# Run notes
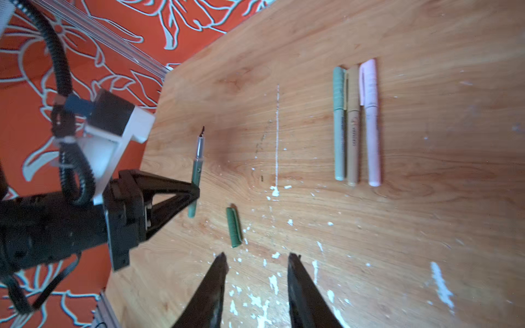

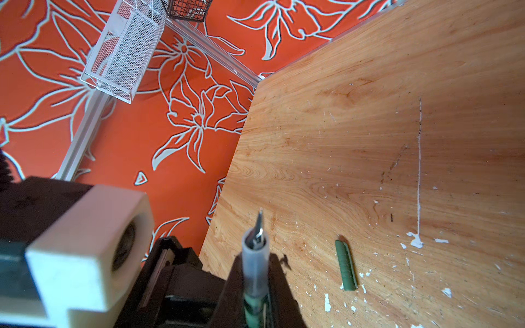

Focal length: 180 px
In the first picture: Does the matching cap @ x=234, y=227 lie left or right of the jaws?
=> left
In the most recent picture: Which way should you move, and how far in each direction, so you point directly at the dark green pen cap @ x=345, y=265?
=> 121 mm to the right / 143 mm down
